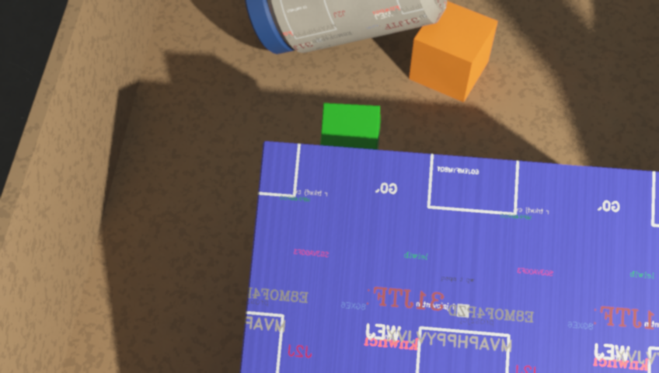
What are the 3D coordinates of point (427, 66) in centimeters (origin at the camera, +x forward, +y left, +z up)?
(57.1, -6.3, 7.8)

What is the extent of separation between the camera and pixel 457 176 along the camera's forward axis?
41.1cm

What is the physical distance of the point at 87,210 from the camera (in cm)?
50.2

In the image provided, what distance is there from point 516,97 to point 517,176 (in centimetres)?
18.4

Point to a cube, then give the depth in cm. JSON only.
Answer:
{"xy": [452, 51], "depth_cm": 55.1}

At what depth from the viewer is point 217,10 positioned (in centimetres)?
62.3

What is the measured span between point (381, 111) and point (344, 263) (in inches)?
7.54

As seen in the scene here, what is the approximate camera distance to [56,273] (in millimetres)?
460

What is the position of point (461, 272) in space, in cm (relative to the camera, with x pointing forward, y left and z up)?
(40.3, -6.0, -3.9)

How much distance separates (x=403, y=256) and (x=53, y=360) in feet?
0.652

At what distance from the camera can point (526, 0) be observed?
629 millimetres

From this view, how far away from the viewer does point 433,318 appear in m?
0.400

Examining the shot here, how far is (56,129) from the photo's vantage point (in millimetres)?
443

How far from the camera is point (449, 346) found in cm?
39.8

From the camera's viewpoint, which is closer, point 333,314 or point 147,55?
point 333,314

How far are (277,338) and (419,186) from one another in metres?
0.096

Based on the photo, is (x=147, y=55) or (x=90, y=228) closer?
(x=90, y=228)

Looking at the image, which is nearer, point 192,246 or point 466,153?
point 192,246
